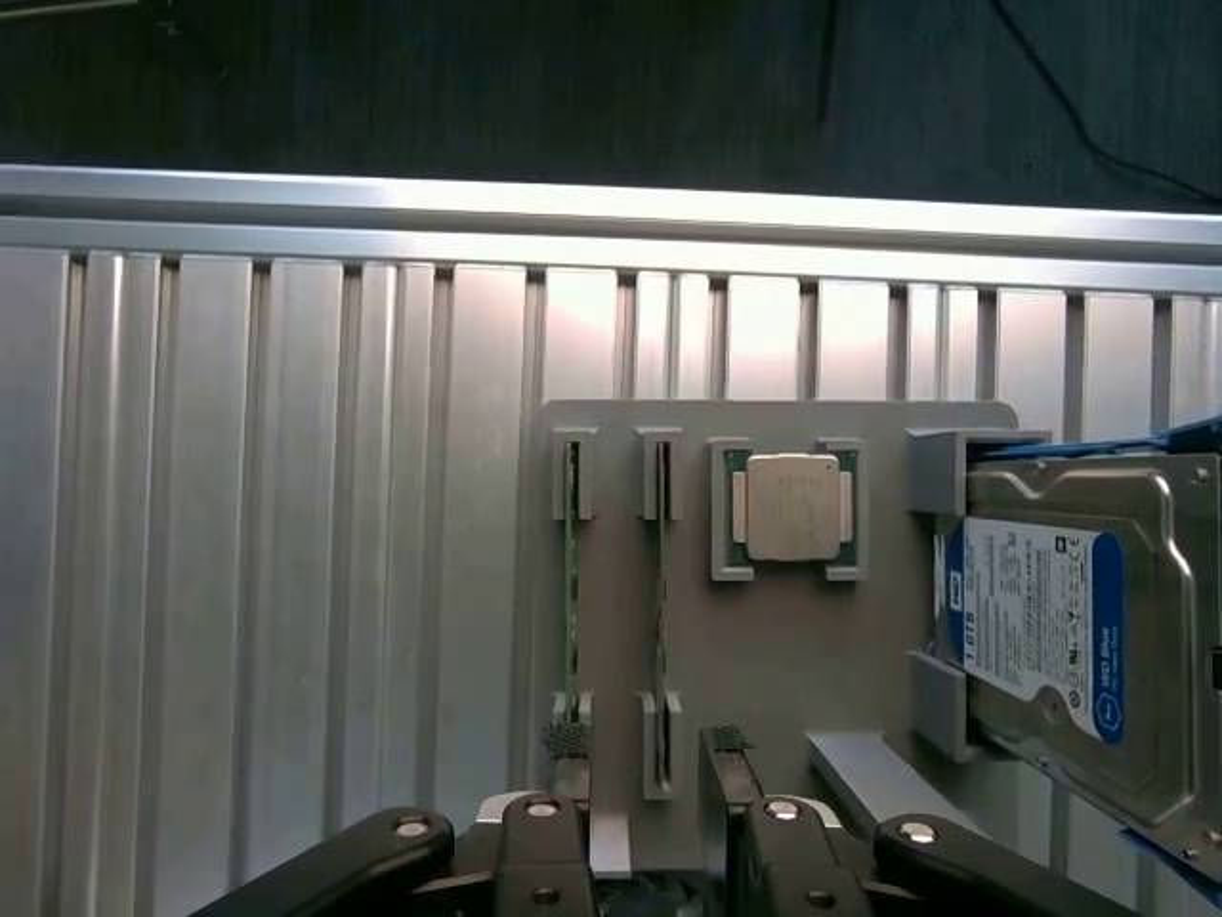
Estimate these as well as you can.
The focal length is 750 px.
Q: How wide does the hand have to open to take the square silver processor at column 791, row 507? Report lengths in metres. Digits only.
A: 0.038
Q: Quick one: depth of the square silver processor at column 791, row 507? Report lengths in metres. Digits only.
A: 0.306
